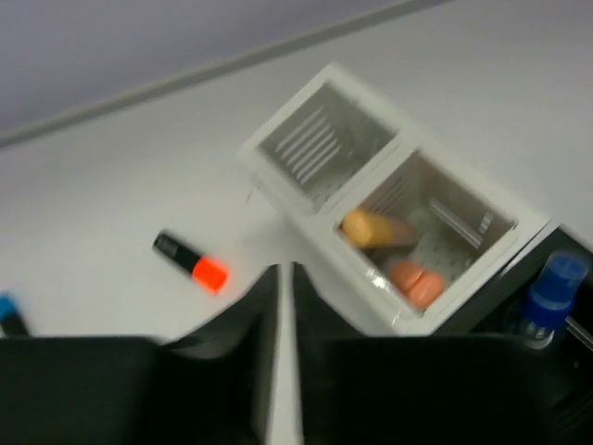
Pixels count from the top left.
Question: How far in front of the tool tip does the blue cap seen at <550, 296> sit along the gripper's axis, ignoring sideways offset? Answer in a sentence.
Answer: The axial distance from the jaws to the blue cap seen at <550, 296> is 0.011 metres.

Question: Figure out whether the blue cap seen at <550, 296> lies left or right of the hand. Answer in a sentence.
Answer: Measured against the claw, the blue cap seen at <550, 296> lies right.

